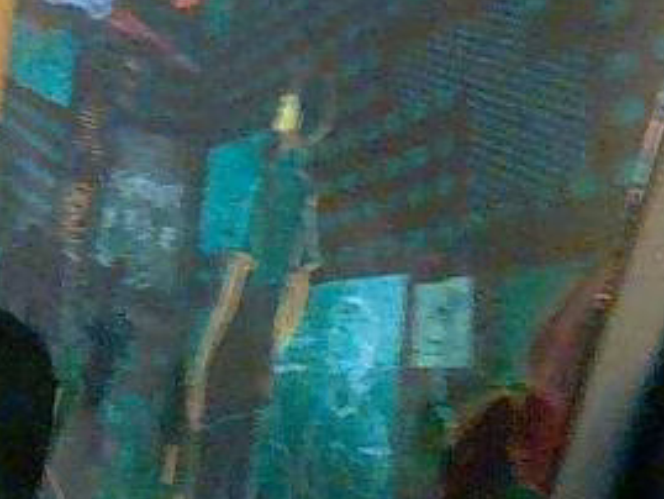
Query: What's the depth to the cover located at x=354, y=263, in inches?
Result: 3.6in
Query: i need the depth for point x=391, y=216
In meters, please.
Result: 0.091m
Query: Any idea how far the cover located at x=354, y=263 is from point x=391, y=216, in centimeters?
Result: 0.5cm
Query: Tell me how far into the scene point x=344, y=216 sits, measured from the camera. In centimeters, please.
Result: 9.4cm
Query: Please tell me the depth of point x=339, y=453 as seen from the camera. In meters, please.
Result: 0.091m
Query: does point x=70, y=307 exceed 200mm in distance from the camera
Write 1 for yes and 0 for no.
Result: 0
